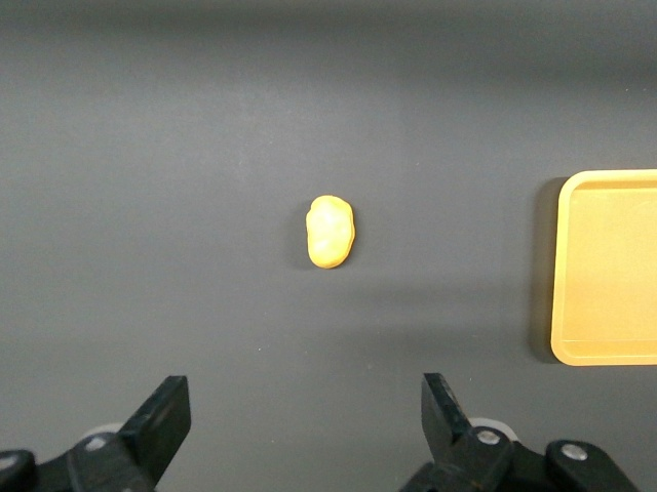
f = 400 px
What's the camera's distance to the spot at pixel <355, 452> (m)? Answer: The camera is 0.585 meters from the spot at pixel <355, 452>.
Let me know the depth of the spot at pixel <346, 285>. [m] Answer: It's 0.555 meters away.
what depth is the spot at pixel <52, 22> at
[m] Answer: The camera is 0.514 meters from the spot at pixel <52, 22>.
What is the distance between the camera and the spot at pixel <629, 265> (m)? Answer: About 0.541 meters.
